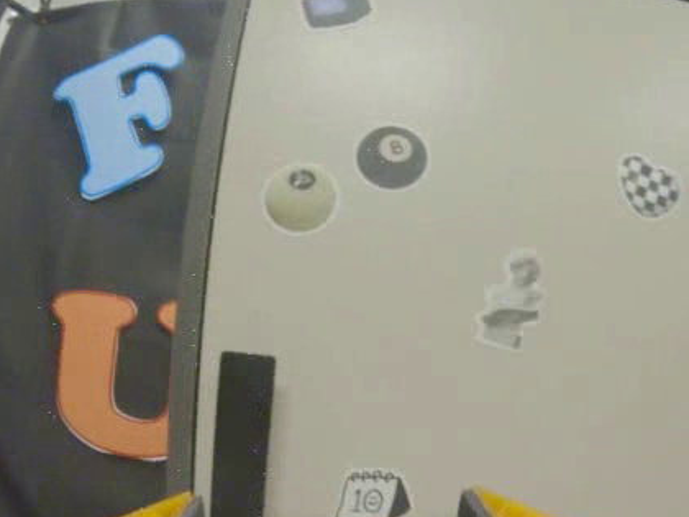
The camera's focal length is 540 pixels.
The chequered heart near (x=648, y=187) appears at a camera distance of 30 centimetres.
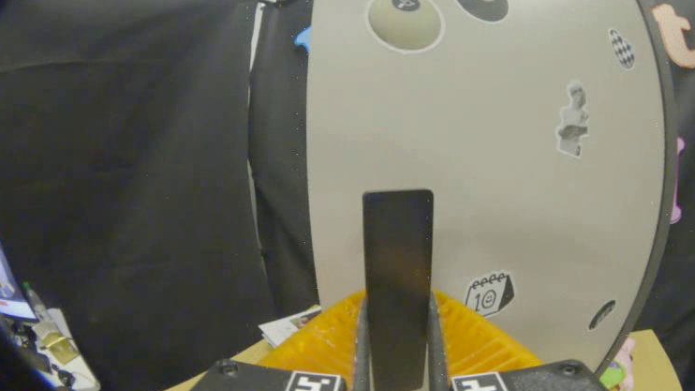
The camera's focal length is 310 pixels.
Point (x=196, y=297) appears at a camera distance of 102 centimetres.
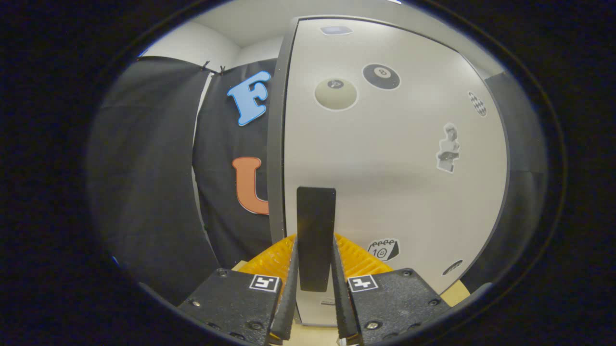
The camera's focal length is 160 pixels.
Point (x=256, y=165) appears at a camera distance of 81 centimetres.
